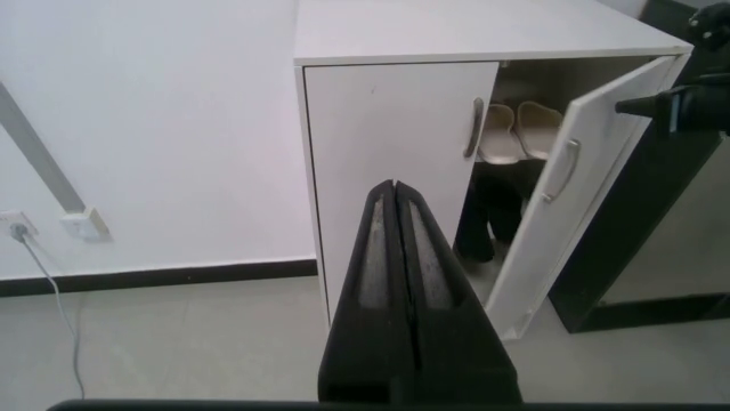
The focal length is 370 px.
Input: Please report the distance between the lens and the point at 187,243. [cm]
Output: About 93.9 centimeters.
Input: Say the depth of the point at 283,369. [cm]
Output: About 88.6 centimeters.
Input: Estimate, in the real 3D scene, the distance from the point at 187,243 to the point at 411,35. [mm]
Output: About 768 millimeters.
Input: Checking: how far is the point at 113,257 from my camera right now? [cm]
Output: About 94.3 centimeters.
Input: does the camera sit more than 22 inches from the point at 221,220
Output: Yes.
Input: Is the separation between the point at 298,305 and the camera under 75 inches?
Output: Yes.
